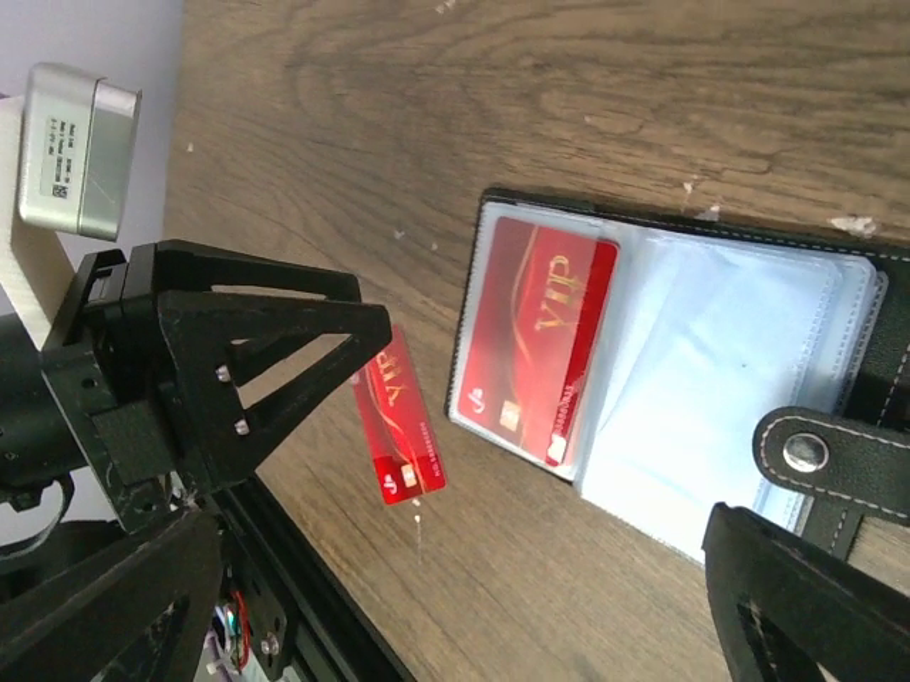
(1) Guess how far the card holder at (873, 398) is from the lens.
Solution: 13.9 centimetres
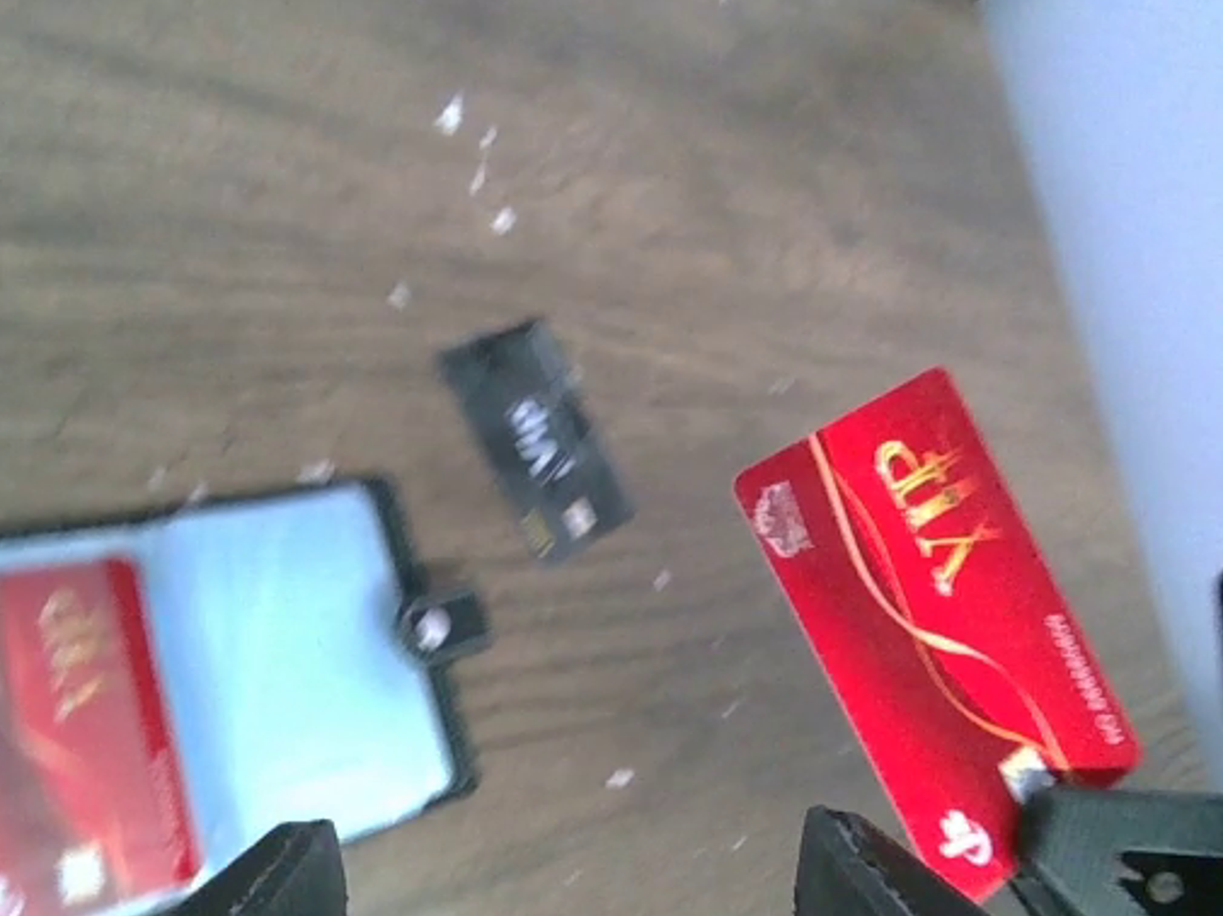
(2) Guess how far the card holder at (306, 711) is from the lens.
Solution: 26.3 centimetres
